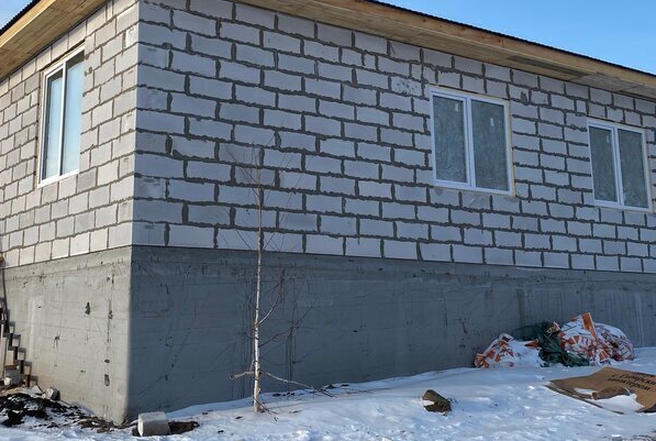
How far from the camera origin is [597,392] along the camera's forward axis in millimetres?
8011

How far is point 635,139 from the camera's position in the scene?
12893 millimetres

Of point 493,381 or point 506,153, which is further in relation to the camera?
point 506,153

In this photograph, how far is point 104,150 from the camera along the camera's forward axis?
8302 mm

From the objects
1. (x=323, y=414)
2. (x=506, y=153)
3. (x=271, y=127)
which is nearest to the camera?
(x=323, y=414)

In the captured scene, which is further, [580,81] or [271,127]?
[580,81]

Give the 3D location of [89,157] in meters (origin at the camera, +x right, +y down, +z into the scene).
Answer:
(-2.71, -0.71, 8.58)

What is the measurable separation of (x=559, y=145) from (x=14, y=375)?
8256 millimetres

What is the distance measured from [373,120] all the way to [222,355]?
3523 mm

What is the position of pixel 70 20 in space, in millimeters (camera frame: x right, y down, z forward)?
(-3190, -2481, 9284)

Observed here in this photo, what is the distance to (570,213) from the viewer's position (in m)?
11.6

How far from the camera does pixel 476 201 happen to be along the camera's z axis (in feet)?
34.4

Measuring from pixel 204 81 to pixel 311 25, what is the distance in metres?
1.72

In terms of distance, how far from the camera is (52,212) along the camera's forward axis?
9.30 m

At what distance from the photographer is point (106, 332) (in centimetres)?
786

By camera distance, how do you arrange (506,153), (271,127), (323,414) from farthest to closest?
1. (506,153)
2. (271,127)
3. (323,414)

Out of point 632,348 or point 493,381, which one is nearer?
point 493,381

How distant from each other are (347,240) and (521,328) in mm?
3078

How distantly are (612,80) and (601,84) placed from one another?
0.66ft

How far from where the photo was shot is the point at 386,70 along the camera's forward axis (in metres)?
9.94

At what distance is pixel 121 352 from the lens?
24.8 feet

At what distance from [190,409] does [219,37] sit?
4.02 meters

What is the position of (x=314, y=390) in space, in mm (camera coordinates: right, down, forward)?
(-153, 1883, 8610)
